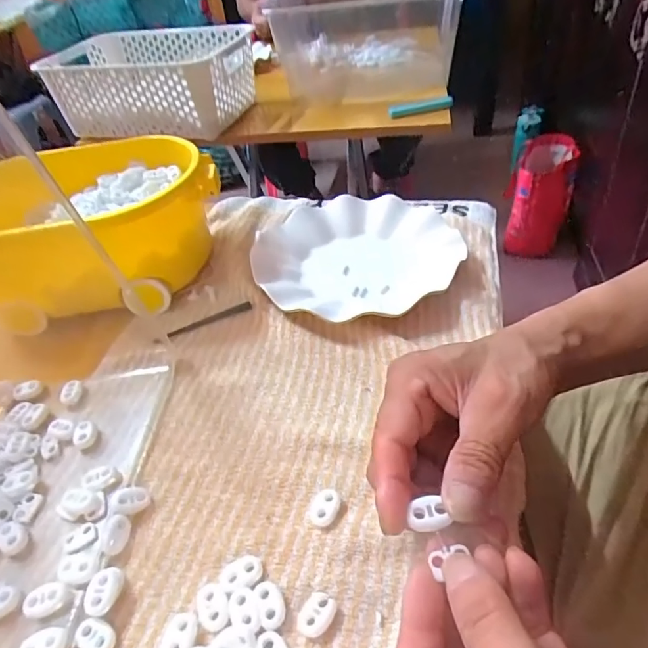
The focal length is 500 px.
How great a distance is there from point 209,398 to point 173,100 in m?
0.53

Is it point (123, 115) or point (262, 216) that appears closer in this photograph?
point (262, 216)

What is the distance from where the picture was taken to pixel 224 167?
158.1cm

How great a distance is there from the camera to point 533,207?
1196 mm

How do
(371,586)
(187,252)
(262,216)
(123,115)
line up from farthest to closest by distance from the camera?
(123,115), (262,216), (187,252), (371,586)

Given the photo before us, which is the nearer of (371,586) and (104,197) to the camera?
(371,586)

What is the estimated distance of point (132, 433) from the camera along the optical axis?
0.35 m

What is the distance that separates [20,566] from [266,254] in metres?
0.30

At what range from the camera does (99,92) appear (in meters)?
0.73

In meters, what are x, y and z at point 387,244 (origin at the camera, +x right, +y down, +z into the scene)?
(0.061, -0.076, 0.481)

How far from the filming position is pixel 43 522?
1.003 feet

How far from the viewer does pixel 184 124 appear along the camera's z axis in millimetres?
738

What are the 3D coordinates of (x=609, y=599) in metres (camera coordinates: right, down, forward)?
(0.182, 0.175, 0.318)

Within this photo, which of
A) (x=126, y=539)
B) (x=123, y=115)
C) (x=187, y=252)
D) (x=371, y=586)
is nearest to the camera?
(x=371, y=586)

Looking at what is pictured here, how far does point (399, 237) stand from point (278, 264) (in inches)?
4.71

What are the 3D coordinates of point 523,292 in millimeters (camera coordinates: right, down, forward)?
(518, -83, 1294)

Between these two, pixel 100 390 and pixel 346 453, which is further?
pixel 100 390

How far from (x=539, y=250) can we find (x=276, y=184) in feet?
2.37

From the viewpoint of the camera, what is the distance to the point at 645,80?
76.5 centimetres

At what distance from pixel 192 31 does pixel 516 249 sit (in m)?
0.91

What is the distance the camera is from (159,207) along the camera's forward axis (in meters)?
0.39

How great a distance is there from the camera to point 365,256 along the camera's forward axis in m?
0.47

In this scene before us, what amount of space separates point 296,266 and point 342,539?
25.8 centimetres
